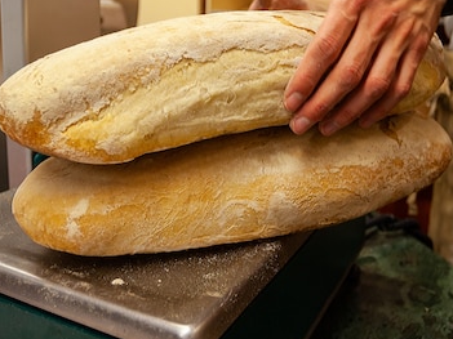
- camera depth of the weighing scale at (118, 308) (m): 0.519
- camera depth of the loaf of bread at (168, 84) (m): 0.551
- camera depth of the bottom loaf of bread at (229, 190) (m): 0.605
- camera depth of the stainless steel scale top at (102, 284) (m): 0.550
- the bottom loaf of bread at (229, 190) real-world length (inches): 14.6
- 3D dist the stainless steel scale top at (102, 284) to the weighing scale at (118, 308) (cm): 3.7
